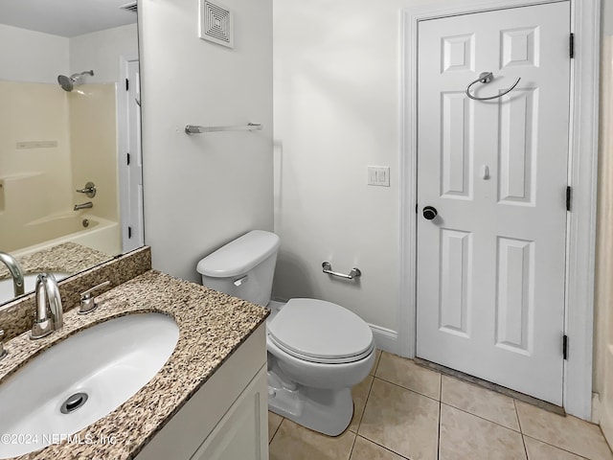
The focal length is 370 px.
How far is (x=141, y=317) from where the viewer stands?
1.08m

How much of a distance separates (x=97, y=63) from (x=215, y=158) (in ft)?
2.19

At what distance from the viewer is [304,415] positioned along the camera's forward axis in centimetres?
163

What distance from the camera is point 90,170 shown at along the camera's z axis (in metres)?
1.17

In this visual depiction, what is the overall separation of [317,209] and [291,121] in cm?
54

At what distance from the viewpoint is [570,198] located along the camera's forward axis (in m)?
1.53

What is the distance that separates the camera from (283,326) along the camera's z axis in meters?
1.59

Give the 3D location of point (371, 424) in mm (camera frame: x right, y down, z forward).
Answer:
(286, 858, 1619)

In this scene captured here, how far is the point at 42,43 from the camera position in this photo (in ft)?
3.31

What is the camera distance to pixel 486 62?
1615 millimetres

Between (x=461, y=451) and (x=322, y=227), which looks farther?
(x=322, y=227)

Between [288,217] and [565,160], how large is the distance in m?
1.42

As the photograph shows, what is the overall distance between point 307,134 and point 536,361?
1.63 metres

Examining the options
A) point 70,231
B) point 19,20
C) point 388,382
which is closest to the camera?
point 19,20

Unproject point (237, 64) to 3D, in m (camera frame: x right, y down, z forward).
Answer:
(-0.35, -0.83, 1.84)

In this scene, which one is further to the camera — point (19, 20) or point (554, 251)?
point (554, 251)

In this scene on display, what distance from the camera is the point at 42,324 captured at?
93cm

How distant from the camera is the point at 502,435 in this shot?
1.55 m

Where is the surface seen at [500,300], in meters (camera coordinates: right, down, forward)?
(0.94, 0.34, 1.76)

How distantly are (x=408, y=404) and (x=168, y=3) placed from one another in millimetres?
2013

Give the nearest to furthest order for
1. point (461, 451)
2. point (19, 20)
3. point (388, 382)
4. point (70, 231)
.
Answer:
point (19, 20) < point (70, 231) < point (461, 451) < point (388, 382)

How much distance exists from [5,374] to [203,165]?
1102 mm

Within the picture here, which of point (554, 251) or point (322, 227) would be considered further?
point (322, 227)
